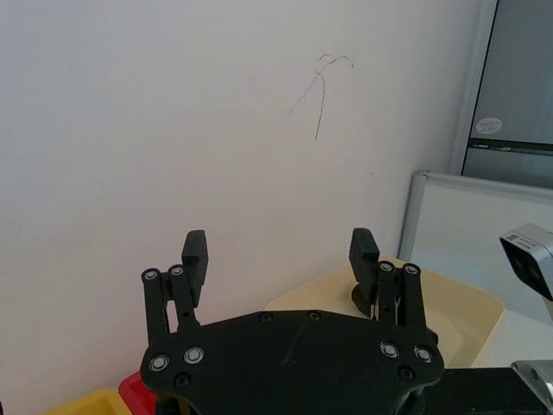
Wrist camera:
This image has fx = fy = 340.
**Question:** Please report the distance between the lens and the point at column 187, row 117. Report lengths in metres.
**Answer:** The depth is 0.405 m.

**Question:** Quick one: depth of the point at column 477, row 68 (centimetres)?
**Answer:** The point at column 477, row 68 sits about 104.5 cm away.

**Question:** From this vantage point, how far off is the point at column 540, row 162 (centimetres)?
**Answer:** Roughly 99.0 cm from the viewpoint.

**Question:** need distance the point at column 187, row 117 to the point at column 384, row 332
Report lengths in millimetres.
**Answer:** approx 355 mm

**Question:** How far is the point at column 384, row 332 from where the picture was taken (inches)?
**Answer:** I'd say 4.6 in.

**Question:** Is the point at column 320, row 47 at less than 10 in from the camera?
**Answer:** Nope

